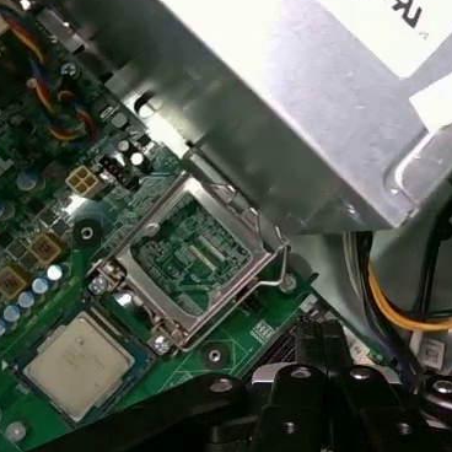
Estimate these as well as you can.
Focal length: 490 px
Question: Scrolling through this picture from its upper end, which of the silver power supply or the cpu do you come across first?
Answer: the silver power supply

Question: If this camera image were flipped horizontally twice, which side of the cpu would the silver power supply be on: left or right?
Answer: right

Question: After a left-right flip of the picture, where would the cpu sit relative to the silver power supply: left or right?
Answer: right

Question: Would a stick that only spans the distance from the camera to the silver power supply be long enough to touch the cpu from the camera?
Answer: no

